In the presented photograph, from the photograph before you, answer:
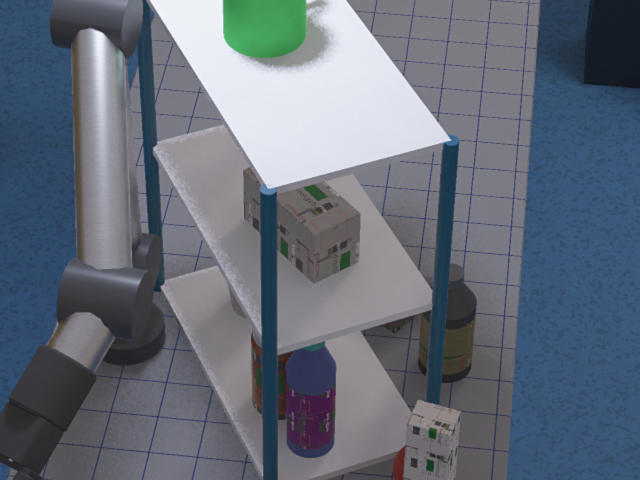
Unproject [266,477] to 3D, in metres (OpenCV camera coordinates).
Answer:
(-0.059, 0.262, 2.204)

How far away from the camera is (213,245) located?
2.204m

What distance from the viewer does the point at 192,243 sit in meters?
2.551

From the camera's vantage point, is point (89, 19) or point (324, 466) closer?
point (89, 19)

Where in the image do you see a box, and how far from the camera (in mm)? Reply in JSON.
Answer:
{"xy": [310, 227], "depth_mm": 2119}

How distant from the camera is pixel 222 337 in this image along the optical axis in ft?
7.910

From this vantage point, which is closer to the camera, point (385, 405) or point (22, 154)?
point (385, 405)

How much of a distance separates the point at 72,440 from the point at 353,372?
340 mm

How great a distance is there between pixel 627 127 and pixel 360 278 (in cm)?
213.3

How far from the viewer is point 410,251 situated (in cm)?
254.4

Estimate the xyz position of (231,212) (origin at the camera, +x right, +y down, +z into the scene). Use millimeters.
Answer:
(-99, -31, 2245)

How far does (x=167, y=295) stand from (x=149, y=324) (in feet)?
0.272

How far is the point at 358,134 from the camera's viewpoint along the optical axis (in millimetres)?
1999

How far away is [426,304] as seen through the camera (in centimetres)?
213.8

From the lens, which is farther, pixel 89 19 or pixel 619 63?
pixel 619 63

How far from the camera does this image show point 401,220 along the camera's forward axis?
2.589 metres

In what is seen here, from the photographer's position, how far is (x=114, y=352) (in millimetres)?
2368

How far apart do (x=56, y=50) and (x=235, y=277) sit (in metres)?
2.304
